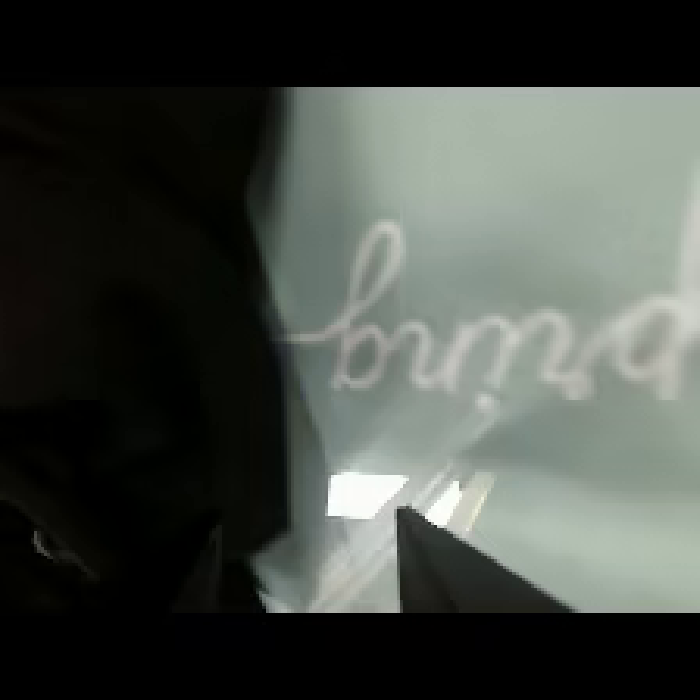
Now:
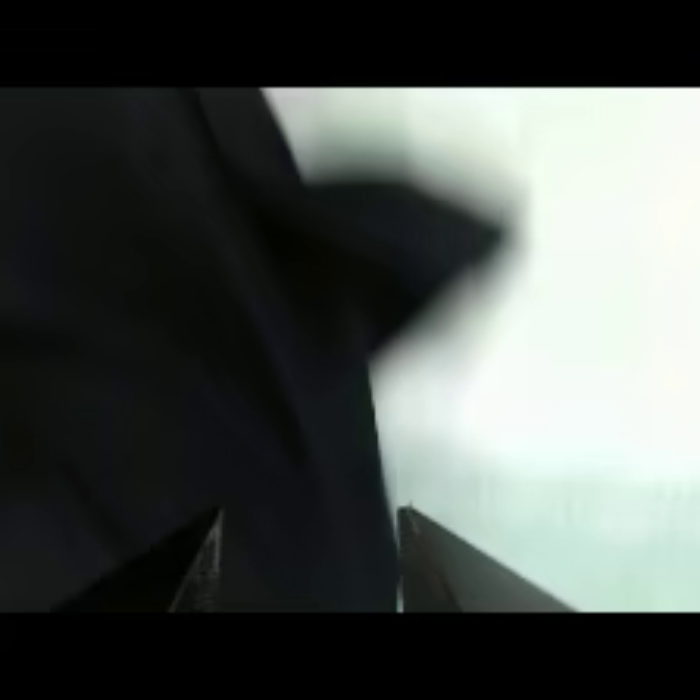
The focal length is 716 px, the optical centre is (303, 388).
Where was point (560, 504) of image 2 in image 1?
out of view
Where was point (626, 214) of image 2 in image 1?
out of view
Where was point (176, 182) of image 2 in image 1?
out of view
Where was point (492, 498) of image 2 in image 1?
out of view
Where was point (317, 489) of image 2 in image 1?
out of view
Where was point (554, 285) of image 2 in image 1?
out of view
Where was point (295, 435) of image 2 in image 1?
out of view
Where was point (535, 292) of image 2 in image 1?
out of view
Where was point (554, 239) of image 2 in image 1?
out of view
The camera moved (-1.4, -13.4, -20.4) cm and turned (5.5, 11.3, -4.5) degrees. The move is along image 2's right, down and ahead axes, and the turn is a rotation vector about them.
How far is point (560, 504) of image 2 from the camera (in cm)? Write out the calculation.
Match in image 1: out of view, so can't triangulate
Depth by eye ≈ 28.5 cm
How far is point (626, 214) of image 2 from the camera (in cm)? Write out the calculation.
Match in image 1: out of view, so can't triangulate
Depth by eye ≈ 24.4 cm
